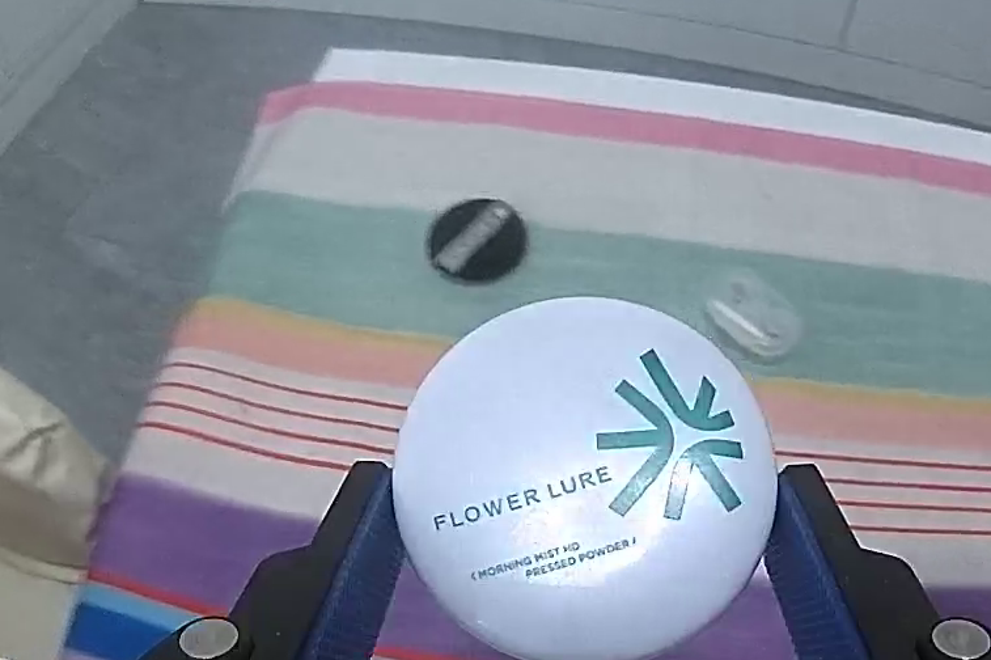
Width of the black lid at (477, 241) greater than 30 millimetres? Yep
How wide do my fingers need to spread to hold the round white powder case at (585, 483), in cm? Around 6 centimetres
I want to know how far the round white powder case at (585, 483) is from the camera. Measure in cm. Around 11 centimetres
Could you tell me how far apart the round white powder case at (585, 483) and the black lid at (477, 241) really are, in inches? Around 13 inches
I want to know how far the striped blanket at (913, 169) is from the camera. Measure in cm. Around 51 centimetres
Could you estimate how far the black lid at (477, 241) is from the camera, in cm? Around 43 centimetres
